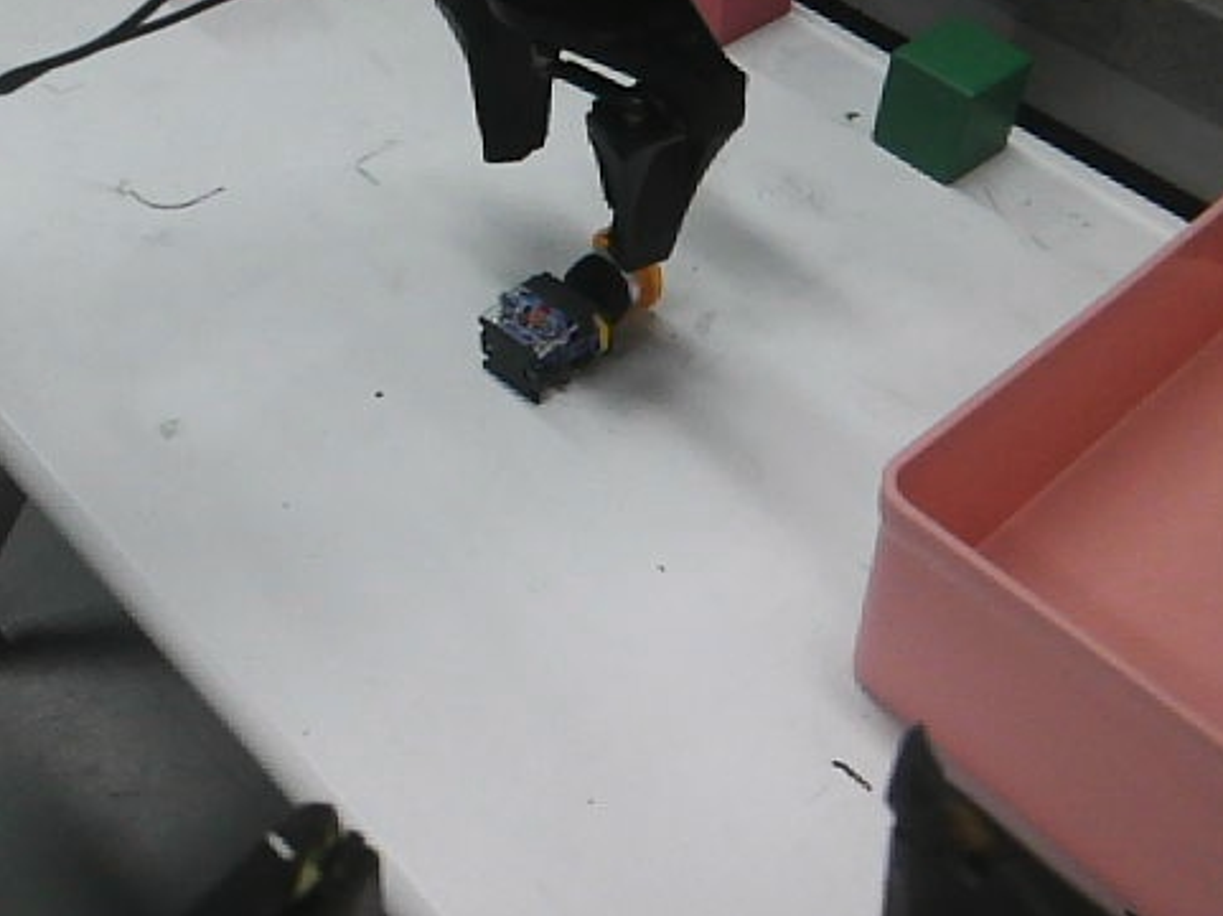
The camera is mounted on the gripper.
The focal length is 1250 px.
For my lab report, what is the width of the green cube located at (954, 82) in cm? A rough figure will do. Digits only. 6
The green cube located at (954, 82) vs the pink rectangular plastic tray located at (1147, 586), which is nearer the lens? pink rectangular plastic tray
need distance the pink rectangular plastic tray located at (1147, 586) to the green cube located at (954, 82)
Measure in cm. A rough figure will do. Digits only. 25
